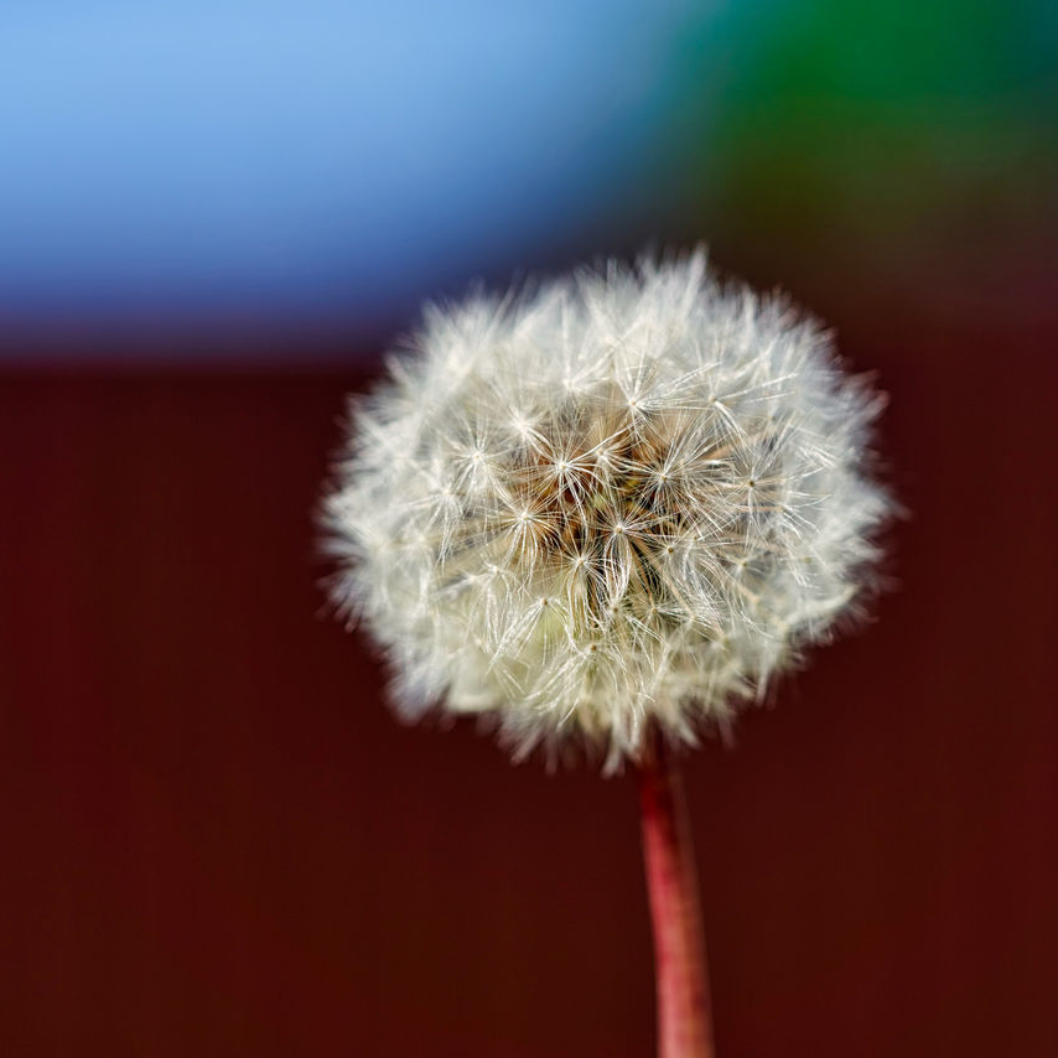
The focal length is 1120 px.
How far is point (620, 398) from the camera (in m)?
0.084
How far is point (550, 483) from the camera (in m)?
0.083
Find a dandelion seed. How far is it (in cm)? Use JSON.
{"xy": [605, 504], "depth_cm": 8.2}
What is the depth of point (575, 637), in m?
0.081
